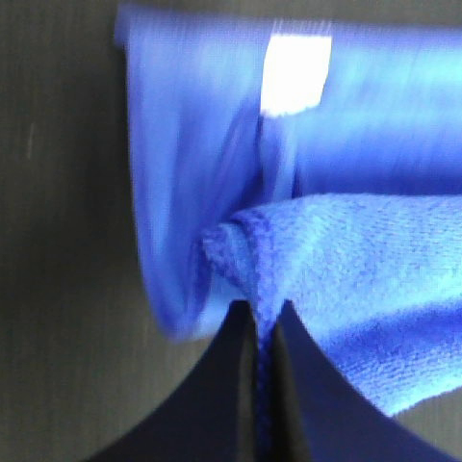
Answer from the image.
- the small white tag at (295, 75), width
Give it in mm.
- 27 millimetres.
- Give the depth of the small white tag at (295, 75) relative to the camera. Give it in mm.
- 188 millimetres.
